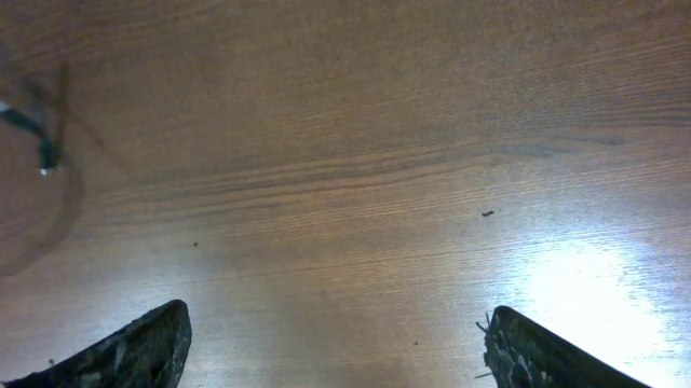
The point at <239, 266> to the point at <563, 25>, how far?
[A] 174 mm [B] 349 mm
[B]
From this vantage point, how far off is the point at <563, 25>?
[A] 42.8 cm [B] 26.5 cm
[B]
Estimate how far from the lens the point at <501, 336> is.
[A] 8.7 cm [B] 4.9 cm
[A]
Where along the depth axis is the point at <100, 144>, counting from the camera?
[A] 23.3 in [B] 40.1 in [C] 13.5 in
[C]
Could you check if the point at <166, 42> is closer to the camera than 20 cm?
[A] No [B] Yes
[A]
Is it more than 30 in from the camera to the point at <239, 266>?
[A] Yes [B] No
[B]
